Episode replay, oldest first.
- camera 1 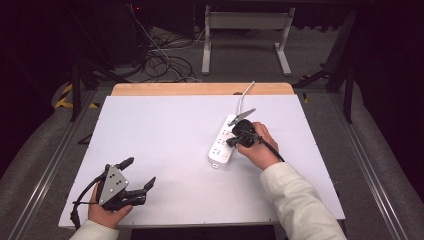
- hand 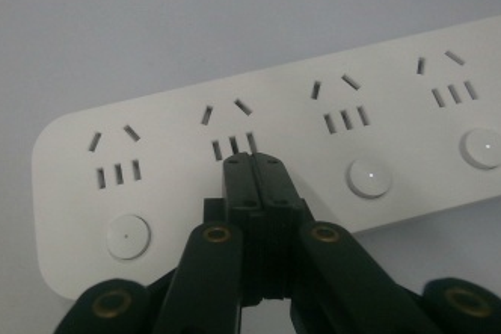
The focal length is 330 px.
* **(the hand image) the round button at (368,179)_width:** 1.4 centimeters
